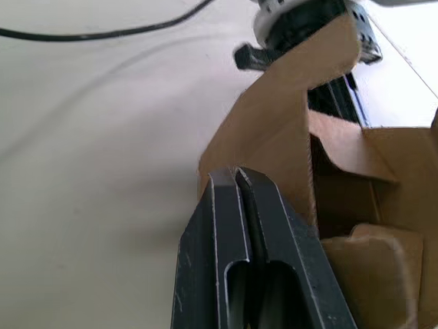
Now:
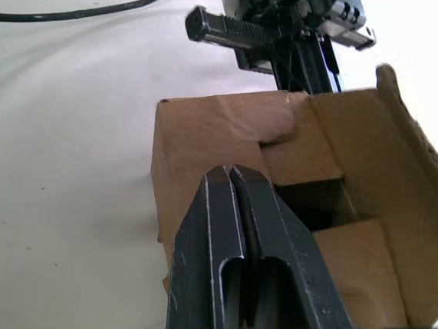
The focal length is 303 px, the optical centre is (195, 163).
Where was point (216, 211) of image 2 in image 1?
on the gripper
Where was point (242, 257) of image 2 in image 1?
on the gripper
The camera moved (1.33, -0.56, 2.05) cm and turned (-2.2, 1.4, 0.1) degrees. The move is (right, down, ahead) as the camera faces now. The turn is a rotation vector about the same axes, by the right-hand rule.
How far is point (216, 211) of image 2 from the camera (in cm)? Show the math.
Same point in image 1: it moves with the camera, so can't triangulate
Depth ≈ 7.0 cm
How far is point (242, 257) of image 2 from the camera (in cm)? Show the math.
Same point in image 1: it moves with the camera, so can't triangulate
Depth ≈ 6.1 cm
